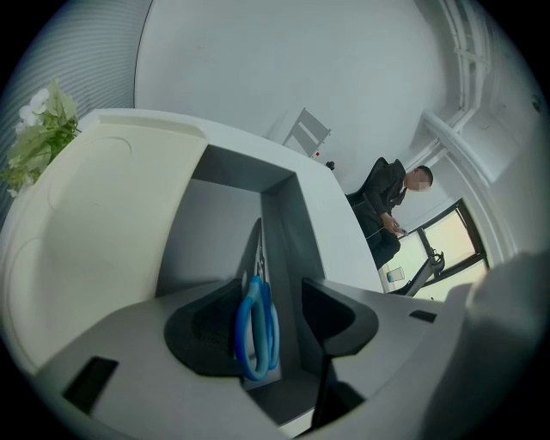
Q1. How much larger is the depth of the point at (x=278, y=115) than that of the point at (x=314, y=144)?
A1. approx. 182 mm

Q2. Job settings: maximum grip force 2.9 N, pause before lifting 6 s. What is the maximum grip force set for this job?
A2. 2.9 N

Q3. Guess how far the point at pixel (x=219, y=228) is from the lens.
A3. approx. 136 mm

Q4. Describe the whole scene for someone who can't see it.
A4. A wide, round-edged view looks past two dark gripper jaws at a pair of blue-handled scissors in a grey compartment, with a pale cream surface to the left. White flowers with green leaves are at the left edge. In the tilted background, a person in dark clothes sits in a white room near a window.

Q5. I want to know how far the point at (x=349, y=120) is from the camera.
A5. approx. 1075 mm

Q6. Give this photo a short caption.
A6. Gripper view of scissors in a grey compartment

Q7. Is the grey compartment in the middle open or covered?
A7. Open at the top

